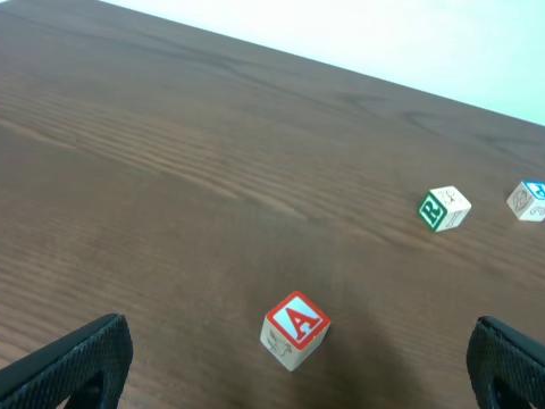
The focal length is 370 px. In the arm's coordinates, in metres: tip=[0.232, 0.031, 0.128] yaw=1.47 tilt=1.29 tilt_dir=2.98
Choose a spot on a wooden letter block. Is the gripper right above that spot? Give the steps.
Wooden letter block: at (533, 200)
Where the gripper would land: below the image
Error right in the image ≈ 0.261 m
Error up in the image ≈ 0.224 m
Image right, in the arm's axes = (cos(yaw), sin(yaw)) = (cos(1.47), sin(1.47)) = (0.101, 0.995)
Image up, in the arm's axes = (-sin(yaw), cos(yaw)) = (-0.995, 0.101)
Move = error right * image right + error up * image up = 0.261 * (0.101, 0.995) + 0.224 * (-0.995, 0.101) = (-0.197, 0.282) m
New position = tip + move = (0.232, 0.031) + (-0.197, 0.282) = (0.035, 0.313) m
Distance to move = sqrt((-0.197)^2 + 0.282^2) = 0.344 m
Lined up (within 0.02 m)? 0.344 >= 0.02, so no
